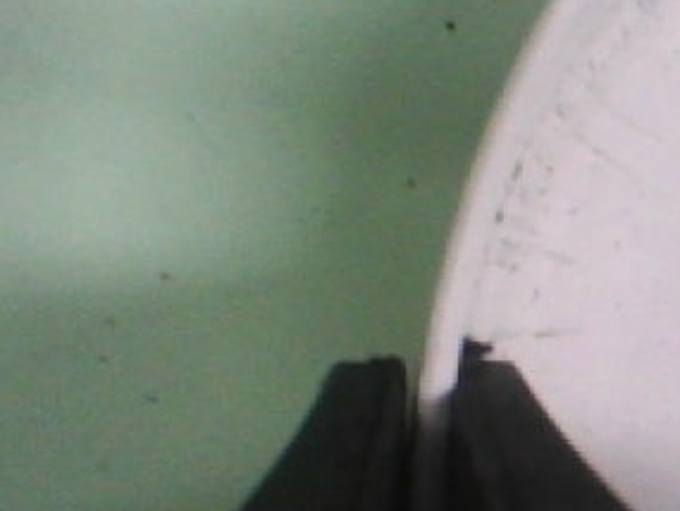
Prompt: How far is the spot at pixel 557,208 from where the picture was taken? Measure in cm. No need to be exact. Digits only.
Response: 14

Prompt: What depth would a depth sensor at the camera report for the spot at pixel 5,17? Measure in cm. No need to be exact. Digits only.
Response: 17

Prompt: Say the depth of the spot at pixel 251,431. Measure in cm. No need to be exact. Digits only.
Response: 18

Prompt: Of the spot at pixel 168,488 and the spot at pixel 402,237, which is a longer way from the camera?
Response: spot at pixel 402,237

